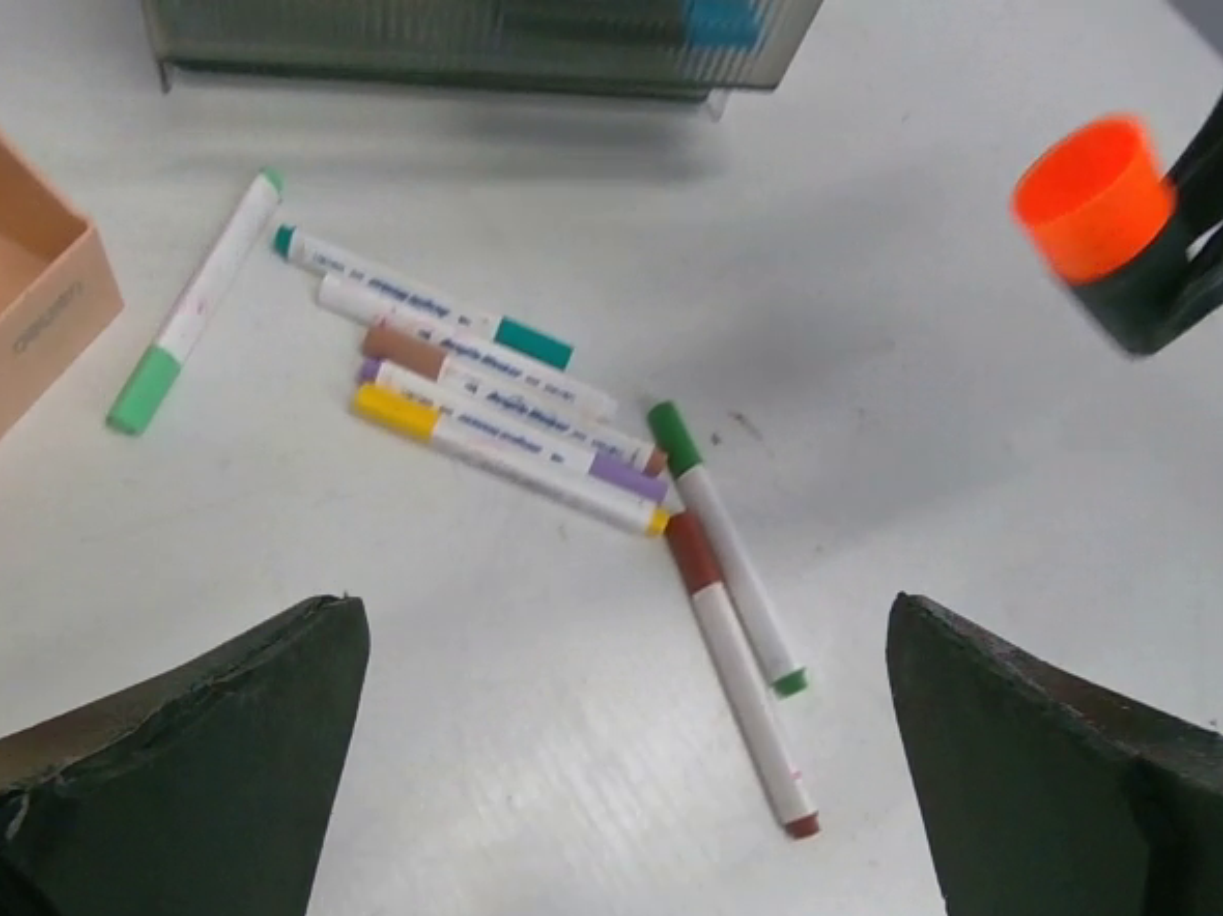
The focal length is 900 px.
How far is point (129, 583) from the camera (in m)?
0.287
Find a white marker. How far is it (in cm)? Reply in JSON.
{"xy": [183, 330], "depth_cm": 31.7}
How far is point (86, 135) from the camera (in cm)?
34.9
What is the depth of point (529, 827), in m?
0.289
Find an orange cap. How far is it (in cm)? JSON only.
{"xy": [1093, 202], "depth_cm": 17.4}
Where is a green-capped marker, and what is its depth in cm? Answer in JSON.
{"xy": [695, 485], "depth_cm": 34.8}
